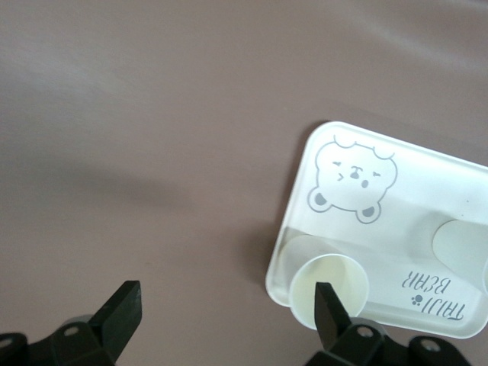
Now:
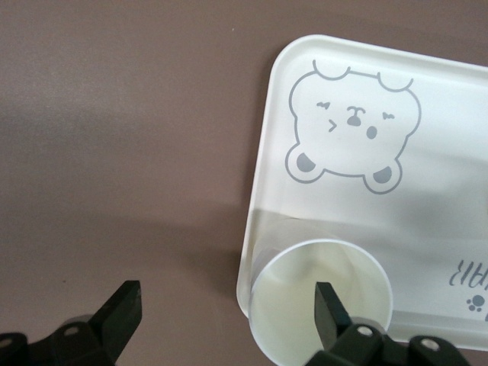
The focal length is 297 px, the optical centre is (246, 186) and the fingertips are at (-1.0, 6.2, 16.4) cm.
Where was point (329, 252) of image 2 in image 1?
[331, 259]
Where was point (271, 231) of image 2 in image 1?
[293, 242]
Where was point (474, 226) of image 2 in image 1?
[422, 250]
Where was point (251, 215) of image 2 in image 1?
[282, 230]
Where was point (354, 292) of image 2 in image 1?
[345, 286]
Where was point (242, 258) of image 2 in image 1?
[272, 257]
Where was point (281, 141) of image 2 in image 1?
[307, 184]
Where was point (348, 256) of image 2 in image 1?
[344, 264]
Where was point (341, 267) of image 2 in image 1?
[338, 270]
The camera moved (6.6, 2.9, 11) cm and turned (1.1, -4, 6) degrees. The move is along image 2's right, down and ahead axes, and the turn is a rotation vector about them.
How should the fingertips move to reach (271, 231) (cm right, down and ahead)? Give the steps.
Same point in image 1: (293, 242)
Lens distortion: small
Corrected for the turn = (293, 242) rotated by (-1.1, 4, -6) degrees = (321, 242)
Shift in x = 321 - 271 = 50 px
Pixels from centre = 321 - 246 = 75 px
Depth = (focal length * move right - pixels from centre * move ahead) / shift = (297 * 6.6 - 75 * 11) / 50 = (1960.2 - 825) / 50 = 1135.2 / 50 = 22.7 cm
Right of the camera = (x - centre x) * depth / focal length = (271 - 246) * 22.7 / 297 = 1.9 cm
Down from the camera = (y - centre y) * depth / focal length = (231 - 186) * 22.7 / 297 = 3.4 cm
Offset = (right, down, depth) - fingertips = (1.9, 3.4, 22.7) - (-1.0, 6.2, 16.4) = (2.9, -2.8, 6.3) cm
Between the fingers? no
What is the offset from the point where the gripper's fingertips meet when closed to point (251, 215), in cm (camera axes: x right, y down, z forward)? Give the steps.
Same point in image 1: (282, 230)
Lens distortion: small
Corrected for the turn = (282, 230) rotated by (-1.1, 4, -6) degrees = (308, 231)
Shift in x = 308 - 251 = 57 px
Pixels from centre = 308 - 246 = 62 px
Depth = (focal length * move right - pixels from centre * move ahead) / shift = (297 * 6.6 - 62 * 11) / 57 = (1960.2 - 682) / 57 = 1278.2 / 57 = 22.4 cm
Right of the camera = (x - centre x) * depth / focal length = (251 - 246) * 22.4 / 297 = 0.4 cm
Down from the camera = (y - centre y) * depth / focal length = (215 - 186) * 22.4 / 297 = 2.2 cm
Offset = (right, down, depth) - fingertips = (0.4, 2.2, 22.4) - (-1.0, 6.2, 16.4) = (1.4, -4.0, 6.0) cm
Between the fingers? no
